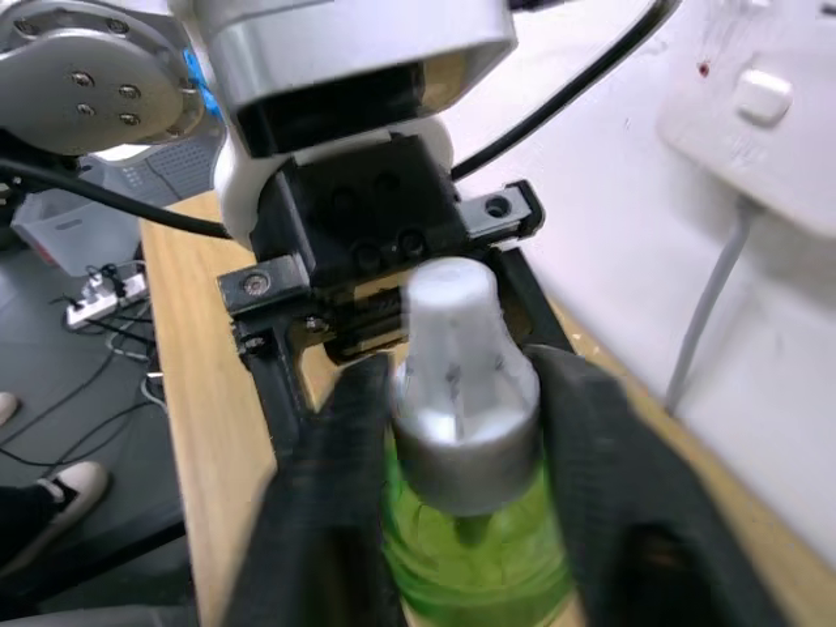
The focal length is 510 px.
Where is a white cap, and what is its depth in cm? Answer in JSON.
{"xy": [465, 384], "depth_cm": 8.0}
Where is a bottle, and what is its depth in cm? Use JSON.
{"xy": [472, 536], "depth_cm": 9.3}
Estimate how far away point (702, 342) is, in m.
0.281
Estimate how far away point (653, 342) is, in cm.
32.2
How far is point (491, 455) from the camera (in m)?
0.081
